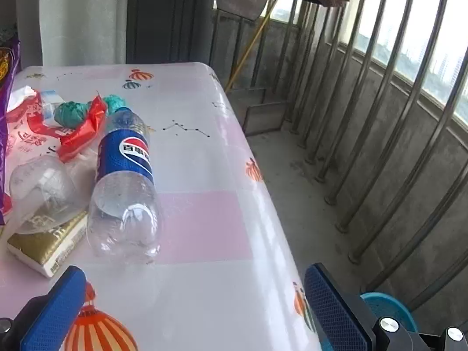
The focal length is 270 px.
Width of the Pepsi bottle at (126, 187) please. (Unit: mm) 54 mm.
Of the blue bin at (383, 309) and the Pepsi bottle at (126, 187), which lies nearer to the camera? The Pepsi bottle.
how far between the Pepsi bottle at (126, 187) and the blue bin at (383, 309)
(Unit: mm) 664 mm.
